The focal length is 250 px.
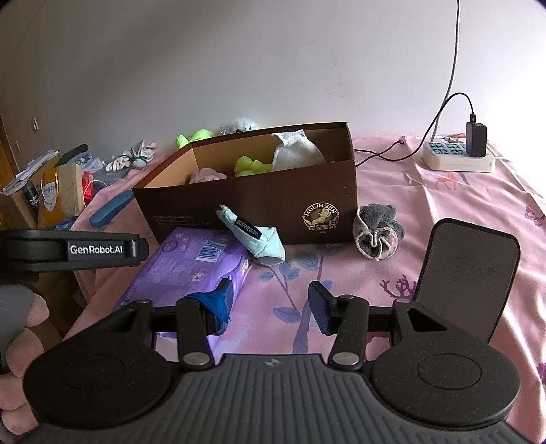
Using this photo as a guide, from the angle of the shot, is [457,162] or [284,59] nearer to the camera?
[457,162]

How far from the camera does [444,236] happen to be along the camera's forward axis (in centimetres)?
13.7

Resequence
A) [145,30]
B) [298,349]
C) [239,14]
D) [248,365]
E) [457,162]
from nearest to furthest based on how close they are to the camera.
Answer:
1. [248,365]
2. [298,349]
3. [457,162]
4. [239,14]
5. [145,30]

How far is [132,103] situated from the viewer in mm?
773

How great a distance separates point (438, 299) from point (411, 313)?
0.086m

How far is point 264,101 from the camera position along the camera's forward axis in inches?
26.54

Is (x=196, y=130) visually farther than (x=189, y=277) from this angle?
Yes

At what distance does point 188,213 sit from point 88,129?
1025 mm

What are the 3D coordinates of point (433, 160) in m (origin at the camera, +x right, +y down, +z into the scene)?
(0.321, -0.123, 0.425)

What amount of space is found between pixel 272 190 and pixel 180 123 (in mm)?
662

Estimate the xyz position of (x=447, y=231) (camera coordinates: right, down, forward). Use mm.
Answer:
(113, 6, 136)

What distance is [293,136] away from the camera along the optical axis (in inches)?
14.13

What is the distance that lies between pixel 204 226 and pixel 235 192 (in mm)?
78

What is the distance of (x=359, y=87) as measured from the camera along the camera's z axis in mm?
581

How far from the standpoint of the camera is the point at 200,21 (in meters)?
0.556

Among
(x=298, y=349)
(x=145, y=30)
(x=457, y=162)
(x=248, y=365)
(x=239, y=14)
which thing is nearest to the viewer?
(x=248, y=365)

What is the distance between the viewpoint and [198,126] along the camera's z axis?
77.3cm

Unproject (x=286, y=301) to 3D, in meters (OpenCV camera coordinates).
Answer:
(0.014, 0.084, 0.261)

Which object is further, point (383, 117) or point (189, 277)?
point (383, 117)

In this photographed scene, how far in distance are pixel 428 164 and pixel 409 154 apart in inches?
1.89

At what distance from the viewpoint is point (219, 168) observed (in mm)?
512

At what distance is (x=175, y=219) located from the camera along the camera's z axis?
1.126 feet

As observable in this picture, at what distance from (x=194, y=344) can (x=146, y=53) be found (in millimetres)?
935
